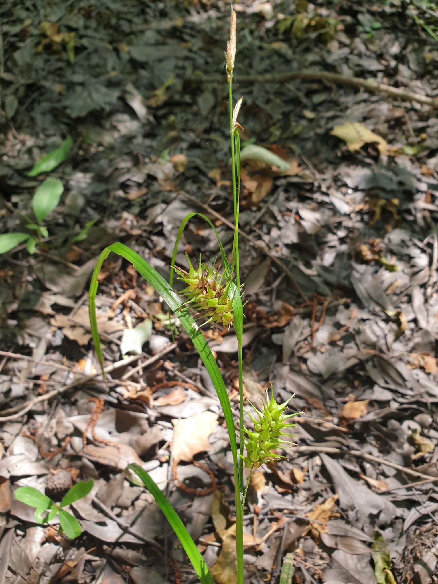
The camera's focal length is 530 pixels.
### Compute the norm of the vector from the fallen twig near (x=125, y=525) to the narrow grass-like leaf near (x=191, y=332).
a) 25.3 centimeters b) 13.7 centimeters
b

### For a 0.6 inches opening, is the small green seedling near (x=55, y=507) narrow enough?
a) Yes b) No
b

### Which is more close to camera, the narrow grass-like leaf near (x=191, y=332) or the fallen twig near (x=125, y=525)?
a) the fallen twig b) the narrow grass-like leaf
b

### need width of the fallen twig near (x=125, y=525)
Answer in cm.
0.3 centimeters

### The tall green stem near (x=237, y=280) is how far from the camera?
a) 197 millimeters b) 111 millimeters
a

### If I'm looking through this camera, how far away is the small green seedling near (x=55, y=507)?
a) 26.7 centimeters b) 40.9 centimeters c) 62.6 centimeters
a

